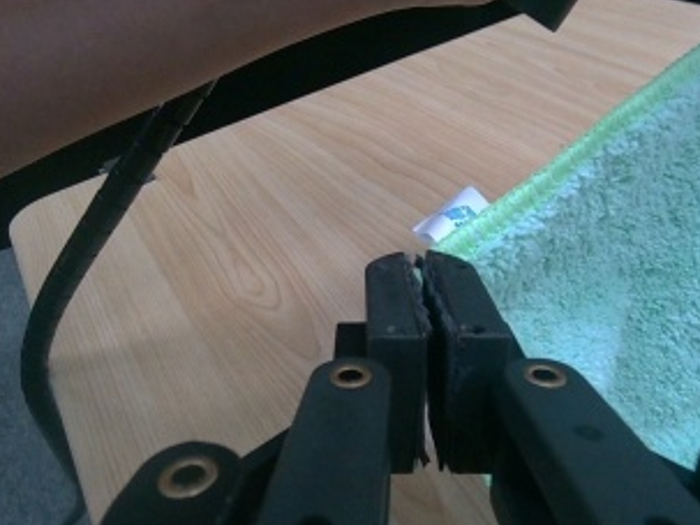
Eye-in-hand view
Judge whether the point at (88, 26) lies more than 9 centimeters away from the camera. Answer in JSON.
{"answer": true}
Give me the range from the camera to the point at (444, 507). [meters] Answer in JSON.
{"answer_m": 0.167}
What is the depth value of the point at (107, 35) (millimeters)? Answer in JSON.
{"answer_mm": 120}
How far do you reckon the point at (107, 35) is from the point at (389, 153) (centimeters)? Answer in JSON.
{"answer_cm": 22.6}
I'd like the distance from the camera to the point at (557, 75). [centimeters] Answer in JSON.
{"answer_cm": 38.7}
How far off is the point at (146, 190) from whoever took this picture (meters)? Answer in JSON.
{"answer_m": 0.330}
